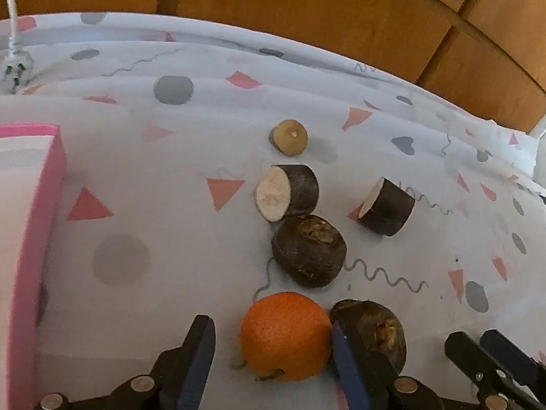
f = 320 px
### How about the small brown ball near <289, 136>, does it exceed 2 inches across? Reply YES or NO.
NO

### How far does the pink tray near <34, 241> lie from the point of view of this shot (inches)? Roughly is fine. Tell me briefly.
It's 4 inches away.

### Range to the dark round root near <377, 334> (inches)? Roughly is fine. Tell me briefly.
The camera is 5 inches from the dark round root near <377, 334>.

